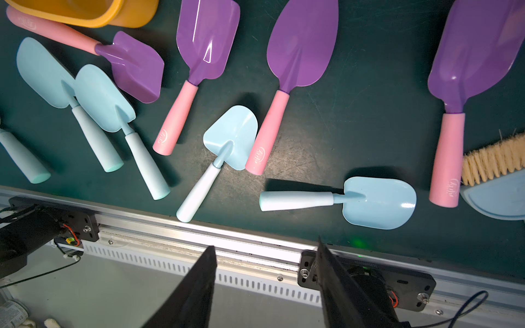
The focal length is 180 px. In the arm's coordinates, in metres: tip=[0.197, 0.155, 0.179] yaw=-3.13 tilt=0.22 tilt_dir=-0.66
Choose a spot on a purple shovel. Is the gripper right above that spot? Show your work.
Purple shovel: at (301, 43)
Going straight down, the gripper lands at: (285, 152)
Gap right in the picture ≈ 0.012 m
Gap up in the picture ≈ 0.124 m
Picture right, in the arm's axes = (cos(yaw), sin(yaw)) = (cos(-3.13), sin(-3.13)) = (-1.000, -0.012)
Picture up, in the arm's axes = (-sin(yaw), cos(yaw)) = (0.012, -1.000)
Move = gap right · picture right + gap up · picture up = 0.012 · (-1.000, -0.012) + 0.124 · (0.012, -1.000) = (-0.011, -0.124) m
Target = tip + move = (0.197, 0.155) + (-0.011, -0.124) = (0.186, 0.031) m
Length of the move = √((-0.011)² + (-0.124)²) = 0.124 m
Lined up (within 0.02 m)? 0.124 ≥ 0.02, so no
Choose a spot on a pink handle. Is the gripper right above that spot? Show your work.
Pink handle: at (445, 182)
Going straight down, the gripper lands at: (285, 152)
Gap right in the picture ≈ 0.185 m
Gap up in the picture ≈ -0.014 m
Picture right, in the arm's axes = (cos(yaw), sin(yaw)) = (cos(-3.13), sin(-3.13)) = (-1.000, -0.012)
Picture up, in the arm's axes = (-sin(yaw), cos(yaw)) = (0.012, -1.000)
Move = gap right · picture right + gap up · picture up = 0.185 · (-1.000, -0.012) + (-0.014) · (0.012, -1.000) = (-0.185, 0.012) m
Target = tip + move = (0.197, 0.155) + (-0.185, 0.012) = (0.012, 0.167) m
Length of the move = √((-0.185)² + 0.012²) = 0.185 m
Lined up (within 0.02 m)? 0.185 ≥ 0.02, so no
